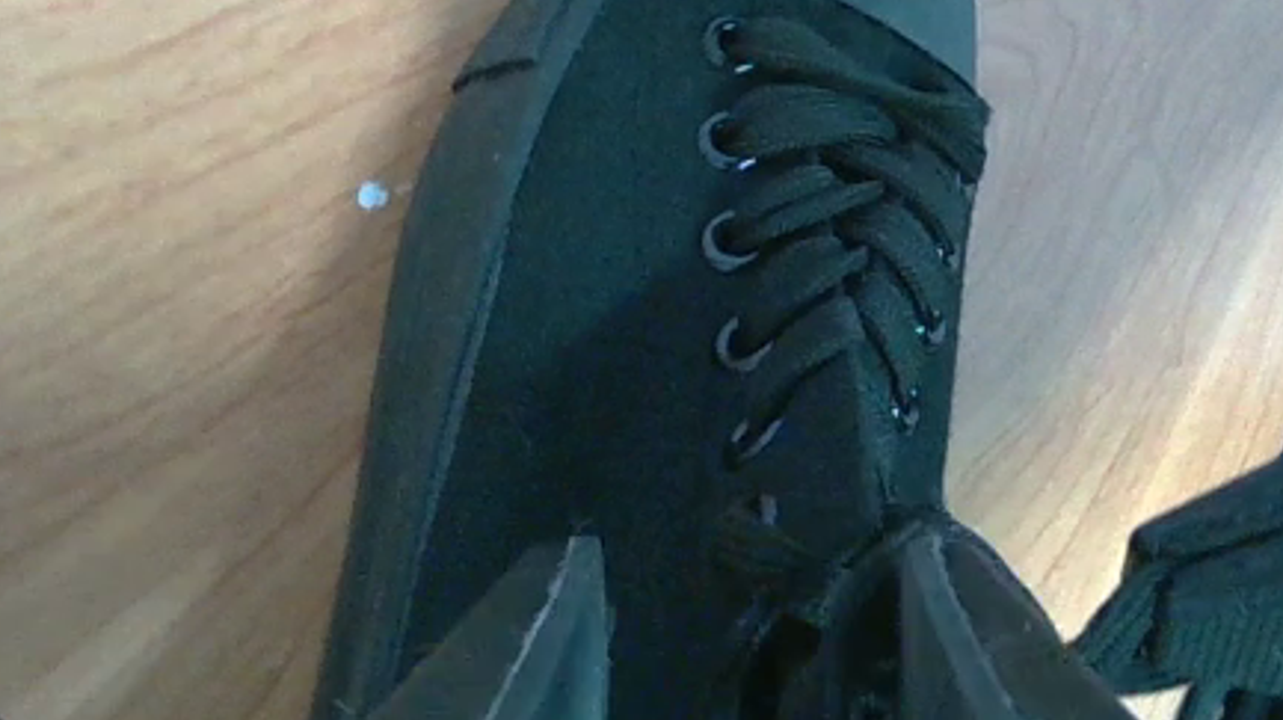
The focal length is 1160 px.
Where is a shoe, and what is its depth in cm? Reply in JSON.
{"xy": [671, 333], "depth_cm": 15.4}
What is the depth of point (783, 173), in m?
0.167
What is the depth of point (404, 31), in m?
0.184
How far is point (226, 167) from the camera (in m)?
0.159
